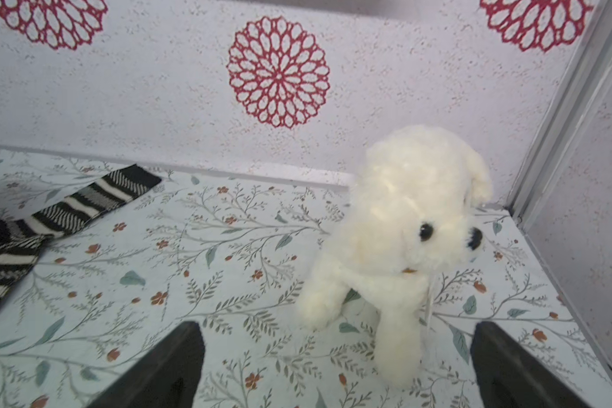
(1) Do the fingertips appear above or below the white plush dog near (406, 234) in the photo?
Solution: Below.
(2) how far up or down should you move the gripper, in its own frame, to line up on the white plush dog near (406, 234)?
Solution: 4 centimeters down.
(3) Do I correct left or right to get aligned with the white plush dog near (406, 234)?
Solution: Right.
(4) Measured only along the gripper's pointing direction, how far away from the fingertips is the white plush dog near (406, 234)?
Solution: 10 centimeters.
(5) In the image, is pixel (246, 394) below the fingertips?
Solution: Yes.
